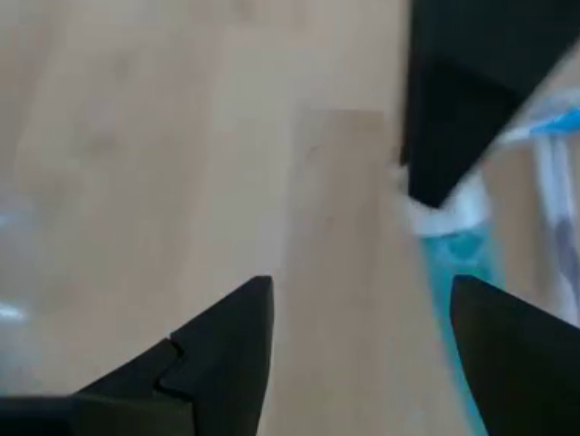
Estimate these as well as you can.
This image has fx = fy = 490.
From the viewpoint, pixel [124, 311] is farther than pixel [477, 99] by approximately 118 mm.
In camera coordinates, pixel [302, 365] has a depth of 222 mm.
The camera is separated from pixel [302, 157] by 257 mm.
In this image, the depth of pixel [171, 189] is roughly 252 mm.
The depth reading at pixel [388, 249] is 239 mm.
